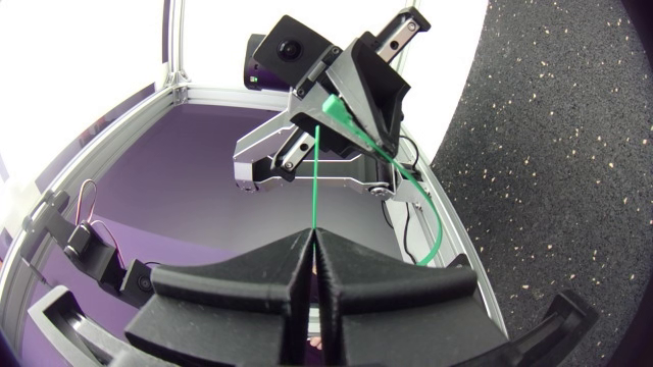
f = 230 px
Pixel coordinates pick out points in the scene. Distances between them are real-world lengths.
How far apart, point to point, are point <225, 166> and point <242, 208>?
37 centimetres
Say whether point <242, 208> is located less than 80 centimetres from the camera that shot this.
nope
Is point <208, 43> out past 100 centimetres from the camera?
nope
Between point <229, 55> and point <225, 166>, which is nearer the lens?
point <229, 55>
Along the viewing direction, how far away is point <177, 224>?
129 centimetres
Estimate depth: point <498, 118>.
27 centimetres
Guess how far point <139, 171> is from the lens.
144 centimetres
